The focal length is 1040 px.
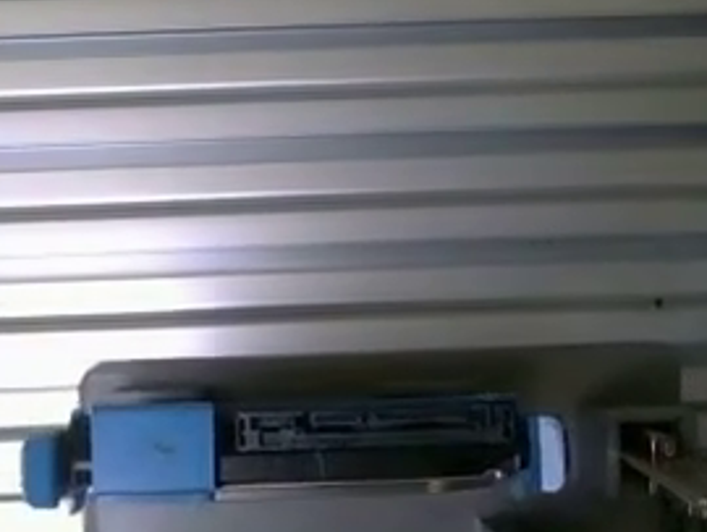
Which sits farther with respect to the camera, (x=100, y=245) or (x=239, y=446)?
(x=100, y=245)

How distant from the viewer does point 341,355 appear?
377 millimetres

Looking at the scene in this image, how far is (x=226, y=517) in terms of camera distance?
1.179 feet

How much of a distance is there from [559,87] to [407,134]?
0.058m

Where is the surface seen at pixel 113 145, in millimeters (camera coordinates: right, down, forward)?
(-87, -43, 380)

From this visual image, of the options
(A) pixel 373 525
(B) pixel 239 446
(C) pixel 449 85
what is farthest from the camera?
(C) pixel 449 85

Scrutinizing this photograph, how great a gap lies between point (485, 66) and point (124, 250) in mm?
146

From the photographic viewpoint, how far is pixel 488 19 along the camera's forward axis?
1.285ft

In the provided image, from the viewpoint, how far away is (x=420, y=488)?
0.228 meters

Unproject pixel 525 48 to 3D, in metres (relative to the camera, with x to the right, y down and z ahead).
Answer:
(0.061, -0.077, 0.391)

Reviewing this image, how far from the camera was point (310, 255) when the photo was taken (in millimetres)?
380

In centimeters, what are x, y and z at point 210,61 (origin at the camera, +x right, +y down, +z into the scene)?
(-5.2, -7.3, 38.4)

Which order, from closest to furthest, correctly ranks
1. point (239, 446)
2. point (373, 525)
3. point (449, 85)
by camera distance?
1. point (239, 446)
2. point (373, 525)
3. point (449, 85)

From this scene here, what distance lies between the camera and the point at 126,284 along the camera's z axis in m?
0.375

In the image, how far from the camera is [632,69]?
0.393 m

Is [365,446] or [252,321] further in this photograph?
[252,321]

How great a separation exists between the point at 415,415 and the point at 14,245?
0.682 ft

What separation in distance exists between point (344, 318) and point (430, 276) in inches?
1.37

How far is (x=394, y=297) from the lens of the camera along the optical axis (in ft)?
1.247

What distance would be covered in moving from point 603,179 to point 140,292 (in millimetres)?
173

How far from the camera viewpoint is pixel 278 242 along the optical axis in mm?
380

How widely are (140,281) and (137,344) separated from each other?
2.3cm

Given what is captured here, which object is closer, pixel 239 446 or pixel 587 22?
pixel 239 446
